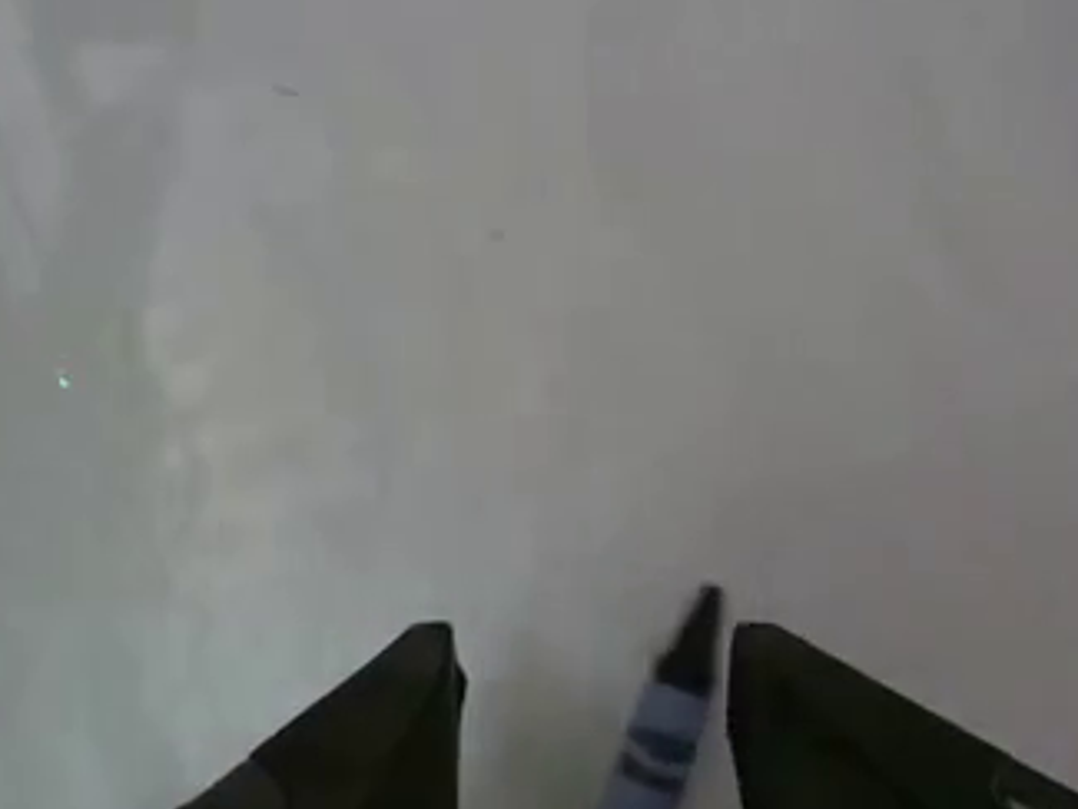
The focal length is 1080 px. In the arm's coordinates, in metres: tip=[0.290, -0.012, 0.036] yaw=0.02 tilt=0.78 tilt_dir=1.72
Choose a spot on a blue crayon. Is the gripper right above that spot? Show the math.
Blue crayon: at (638, 794)
Spot straight below the gripper: (603, 732)
Offset right in the image ≈ 0.004 m
Offset up in the image ≈ -0.008 m
Image right, in the arm's axes = (cos(yaw), sin(yaw)) = (cos(0.02), sin(0.02)) = (1.000, 0.020)
Image up, in the arm's axes = (-sin(yaw), cos(yaw)) = (-0.020, 1.000)
Move = offset right * image right + offset up * image up = 0.004 * (1.000, 0.020) + (-0.008) * (-0.020, 1.000) = (0.004, -0.008) m
Target = tip + move = (0.290, -0.012) + (0.004, -0.008) = (0.294, -0.020) m
Distance to move = sqrt(0.004^2 + (-0.008)^2) = 0.009 m
Lined up (within 0.02 m)? 0.009 < 0.02, so yes
